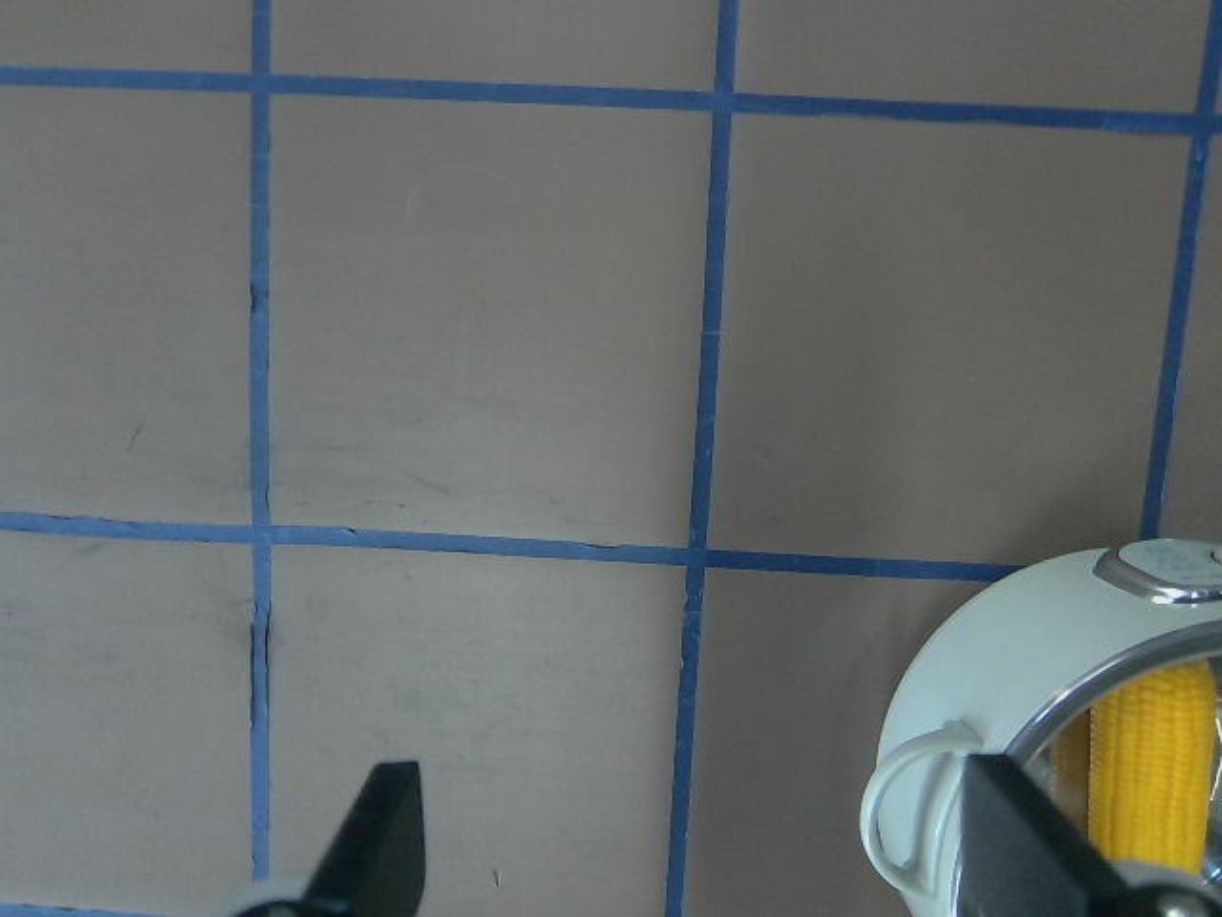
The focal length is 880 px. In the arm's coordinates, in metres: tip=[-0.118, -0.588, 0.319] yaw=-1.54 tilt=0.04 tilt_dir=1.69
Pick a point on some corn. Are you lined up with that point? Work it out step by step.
Corn: at (1152, 726)
Where the gripper would land: (663, 503)
Gap right in the image ≈ 0.213 m
Gap up in the image ≈ -0.085 m
Image right, in the arm's axes = (cos(yaw), sin(yaw)) = (cos(-1.54), sin(-1.54)) = (0.031, -1.000)
Image up, in the arm's axes = (-sin(yaw), cos(yaw)) = (1.000, 0.031)
Move = gap right × image right + gap up × image up = 0.213 × (0.031, -1.000) + (-0.085) × (1.000, 0.031) = (-0.078, -0.216) m
Goal = tip + move = (-0.118, -0.588) + (-0.078, -0.216) = (-0.196, -0.804) m
Length of the move = √((-0.078)² + (-0.216)²) = 0.230 m
Lined up (within 0.02 m)? 0.230 ≥ 0.02, so no
